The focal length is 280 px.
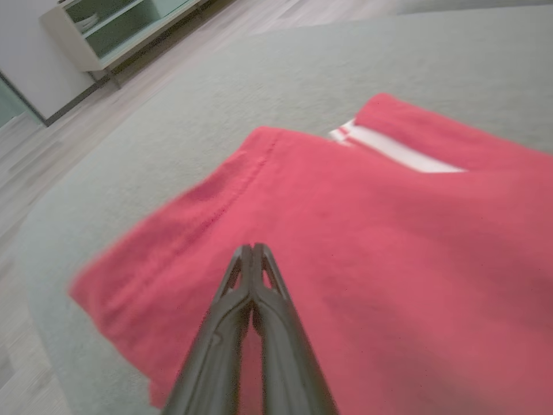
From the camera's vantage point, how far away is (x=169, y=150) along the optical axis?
303mm

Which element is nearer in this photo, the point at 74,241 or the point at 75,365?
the point at 75,365

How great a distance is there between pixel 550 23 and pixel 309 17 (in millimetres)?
1691

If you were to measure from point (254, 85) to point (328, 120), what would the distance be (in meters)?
0.145

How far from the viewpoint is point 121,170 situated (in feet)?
1.053

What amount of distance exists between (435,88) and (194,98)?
28.9 cm

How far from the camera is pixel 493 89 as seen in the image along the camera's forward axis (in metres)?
0.191

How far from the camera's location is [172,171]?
26.8 centimetres

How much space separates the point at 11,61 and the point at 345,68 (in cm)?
229.6

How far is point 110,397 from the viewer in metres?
0.154

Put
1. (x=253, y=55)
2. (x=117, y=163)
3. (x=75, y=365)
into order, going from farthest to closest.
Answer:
1. (x=253, y=55)
2. (x=117, y=163)
3. (x=75, y=365)

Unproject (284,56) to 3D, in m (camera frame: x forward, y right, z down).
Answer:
(0.369, 0.009, -0.187)

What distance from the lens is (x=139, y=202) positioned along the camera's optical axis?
0.257 m

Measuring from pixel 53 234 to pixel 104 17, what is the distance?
218.4 cm

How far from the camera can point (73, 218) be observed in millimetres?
293

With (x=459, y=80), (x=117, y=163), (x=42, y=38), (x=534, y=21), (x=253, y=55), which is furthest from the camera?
(x=42, y=38)

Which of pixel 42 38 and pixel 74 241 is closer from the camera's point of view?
pixel 74 241

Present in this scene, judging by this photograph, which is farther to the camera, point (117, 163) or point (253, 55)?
point (253, 55)

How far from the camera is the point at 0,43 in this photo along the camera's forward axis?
1.545 meters

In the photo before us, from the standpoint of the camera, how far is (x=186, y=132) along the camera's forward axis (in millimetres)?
316

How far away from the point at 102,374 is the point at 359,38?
0.391 metres

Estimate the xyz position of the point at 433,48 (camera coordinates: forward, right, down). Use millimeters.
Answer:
(254, 130, -131)

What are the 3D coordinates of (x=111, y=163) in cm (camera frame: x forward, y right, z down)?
(35.0, -21.2, -5.7)
